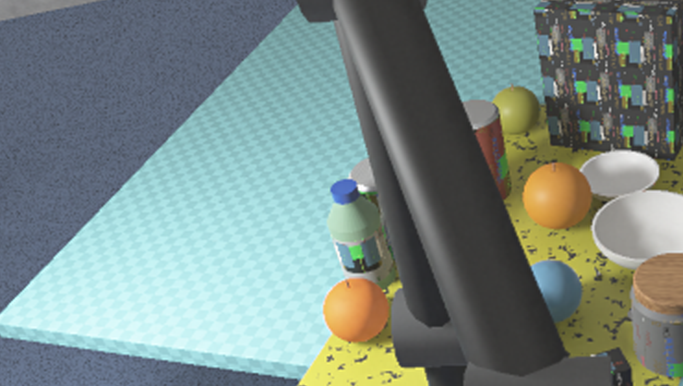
depth reading for the bowl seen at (619, 174):
111.6 centimetres
the ball seen at (558, 287) / the bowl seen at (619, 174) distance:
27.7 centimetres
distance between the point at (525, 300) and the jar seen at (674, 314):
41.2 centimetres
the jar seen at (674, 314) camera depth:
79.1 centimetres
estimated 3D distance, the point at (613, 137) to the point at (514, 102):
14.5 centimetres
